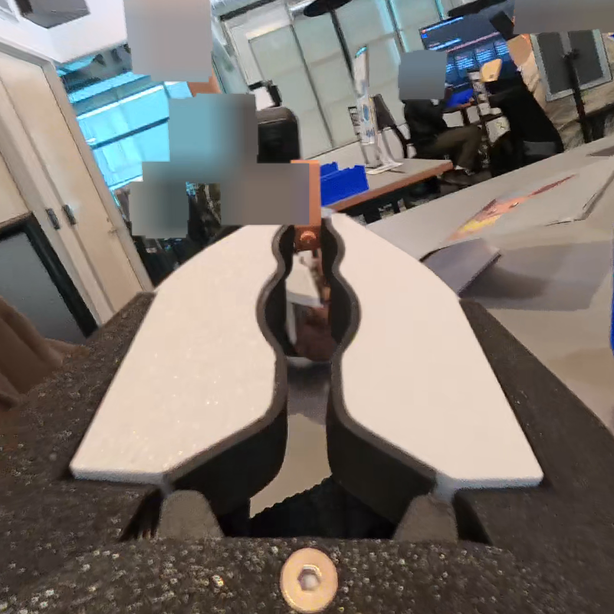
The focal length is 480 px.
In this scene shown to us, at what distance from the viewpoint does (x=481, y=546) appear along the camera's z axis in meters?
0.062

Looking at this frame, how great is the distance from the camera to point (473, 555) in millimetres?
56

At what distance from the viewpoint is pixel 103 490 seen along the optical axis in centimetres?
6.5

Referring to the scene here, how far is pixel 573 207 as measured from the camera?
31.7 centimetres

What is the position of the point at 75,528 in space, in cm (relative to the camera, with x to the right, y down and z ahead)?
(-2.8, 2.6, 6.1)

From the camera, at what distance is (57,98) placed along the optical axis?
3.833 m

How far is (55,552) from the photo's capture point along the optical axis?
0.194 ft

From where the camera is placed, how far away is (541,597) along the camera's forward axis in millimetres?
53

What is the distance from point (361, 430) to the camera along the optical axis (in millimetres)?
73

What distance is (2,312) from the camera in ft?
1.441

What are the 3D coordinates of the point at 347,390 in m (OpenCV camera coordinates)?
(0.007, 0.012, 0.078)
